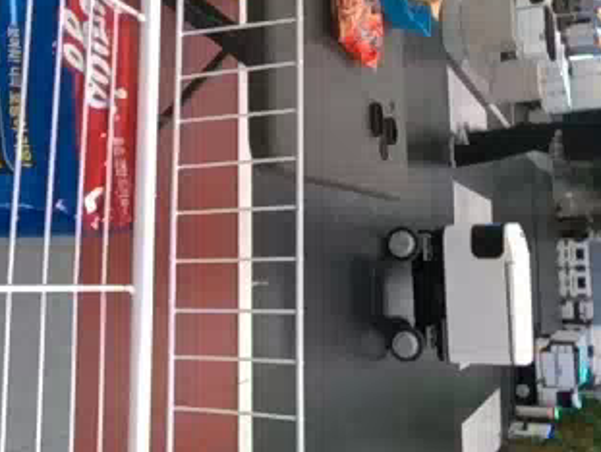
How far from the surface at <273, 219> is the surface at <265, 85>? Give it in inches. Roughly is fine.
around 73 inches

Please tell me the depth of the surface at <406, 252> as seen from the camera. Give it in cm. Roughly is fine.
around 404 centimeters

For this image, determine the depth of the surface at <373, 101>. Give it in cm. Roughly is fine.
around 149 centimeters

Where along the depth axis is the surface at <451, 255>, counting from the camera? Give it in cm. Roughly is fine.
around 399 centimeters

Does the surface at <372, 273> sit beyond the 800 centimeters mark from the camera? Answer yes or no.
no

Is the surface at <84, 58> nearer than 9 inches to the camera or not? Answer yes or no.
no

